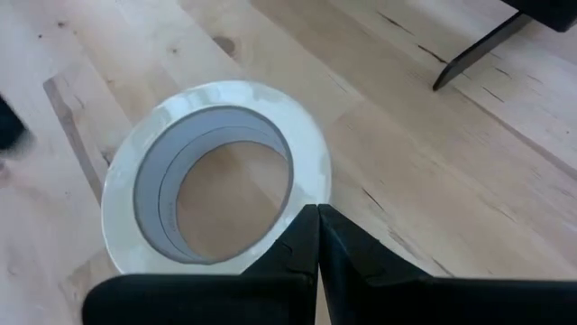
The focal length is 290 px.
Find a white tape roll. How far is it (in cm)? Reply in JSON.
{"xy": [225, 112], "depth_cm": 15.7}
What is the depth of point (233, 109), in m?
0.154
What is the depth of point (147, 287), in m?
0.034
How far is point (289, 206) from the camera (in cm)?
12.3
